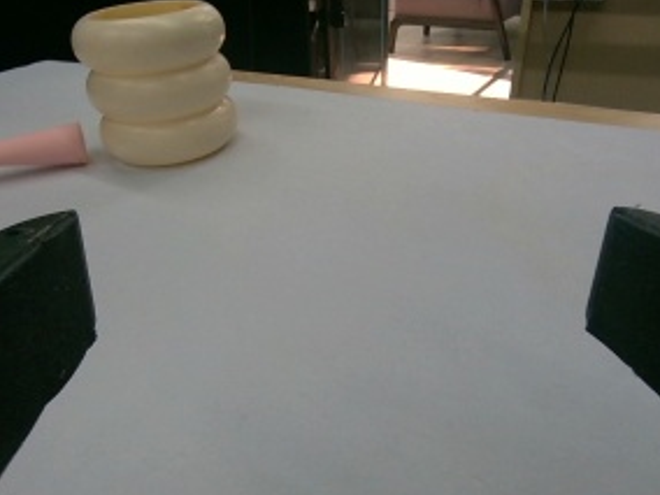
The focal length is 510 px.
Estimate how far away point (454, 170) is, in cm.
32.0
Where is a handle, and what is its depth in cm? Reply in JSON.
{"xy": [52, 147], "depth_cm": 36.1}
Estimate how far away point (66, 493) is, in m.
0.15
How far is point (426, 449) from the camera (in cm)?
15.7
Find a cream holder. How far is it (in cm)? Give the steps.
Position in the image: (149, 42)
Edges: (86, 92), (229, 73)
Span in the image = sqrt((229 - 86)^2 + (92 - 73)^2) = 144 px
True span: about 9.8 cm
Distance = focal length * true span / span in the image = 510 * 9.8 / 144 = 34.7 cm
